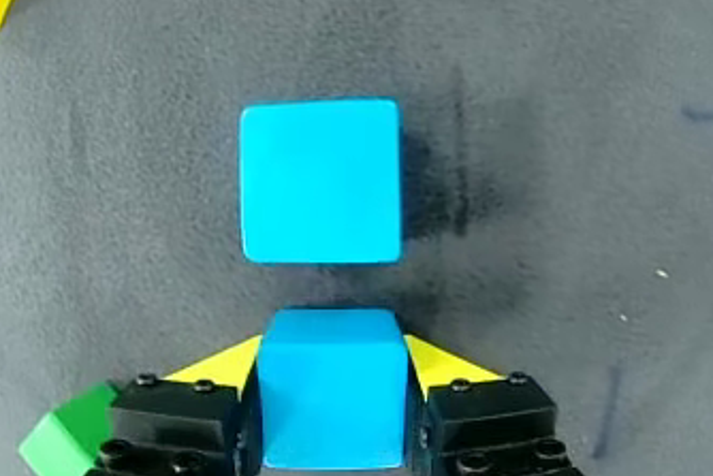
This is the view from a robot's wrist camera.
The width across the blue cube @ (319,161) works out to 0.029 metres.
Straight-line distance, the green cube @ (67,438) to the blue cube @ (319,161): 0.100 metres.
